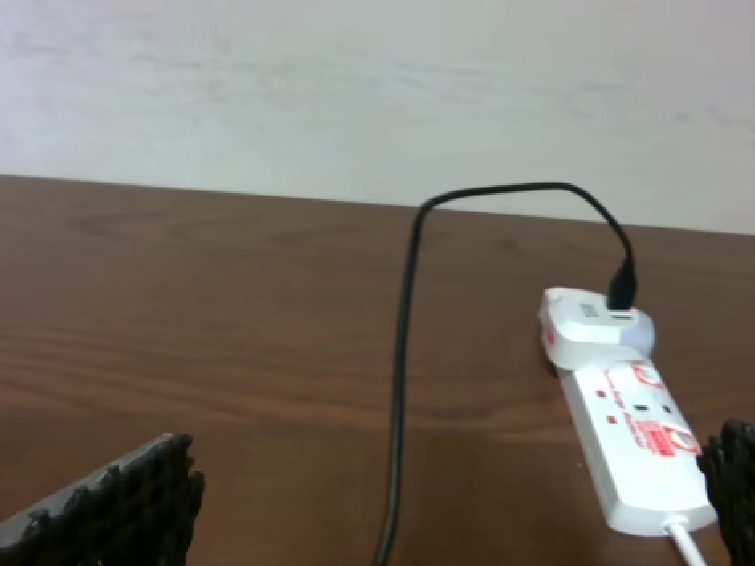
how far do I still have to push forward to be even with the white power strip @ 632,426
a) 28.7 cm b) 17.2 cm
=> b)
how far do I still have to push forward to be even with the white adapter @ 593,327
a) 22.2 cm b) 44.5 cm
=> a)
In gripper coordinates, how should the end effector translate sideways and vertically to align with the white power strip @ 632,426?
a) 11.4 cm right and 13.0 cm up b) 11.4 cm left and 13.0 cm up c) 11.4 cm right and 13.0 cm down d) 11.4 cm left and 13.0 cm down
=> c)
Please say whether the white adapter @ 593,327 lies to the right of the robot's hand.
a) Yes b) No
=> a)
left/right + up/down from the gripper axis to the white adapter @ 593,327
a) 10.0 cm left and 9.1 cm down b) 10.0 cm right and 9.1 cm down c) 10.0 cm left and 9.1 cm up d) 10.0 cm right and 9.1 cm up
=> b)
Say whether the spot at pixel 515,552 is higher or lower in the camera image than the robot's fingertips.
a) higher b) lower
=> b)
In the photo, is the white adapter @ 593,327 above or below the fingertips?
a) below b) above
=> b)
